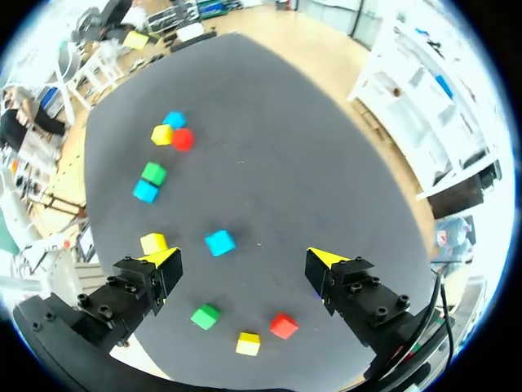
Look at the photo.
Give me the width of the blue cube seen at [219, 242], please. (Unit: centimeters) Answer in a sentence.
It measures about 3.9 cm.
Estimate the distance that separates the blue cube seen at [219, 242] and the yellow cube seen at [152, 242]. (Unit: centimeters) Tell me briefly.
11.6 cm
